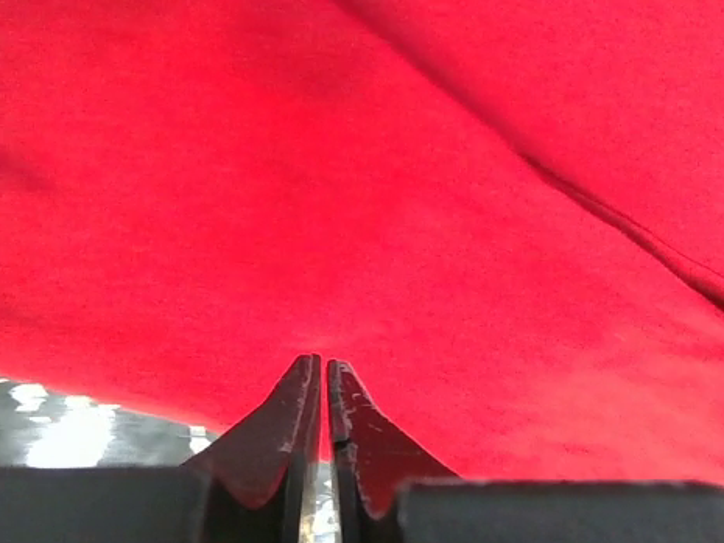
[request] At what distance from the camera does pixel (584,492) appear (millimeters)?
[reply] 34 millimeters
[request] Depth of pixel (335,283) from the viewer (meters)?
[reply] 0.167 meters
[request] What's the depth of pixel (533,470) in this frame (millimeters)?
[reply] 227 millimeters
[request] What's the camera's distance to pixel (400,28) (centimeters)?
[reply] 13.6 centimeters
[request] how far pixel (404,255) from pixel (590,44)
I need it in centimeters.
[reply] 6.9 centimeters
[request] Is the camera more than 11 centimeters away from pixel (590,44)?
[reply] yep
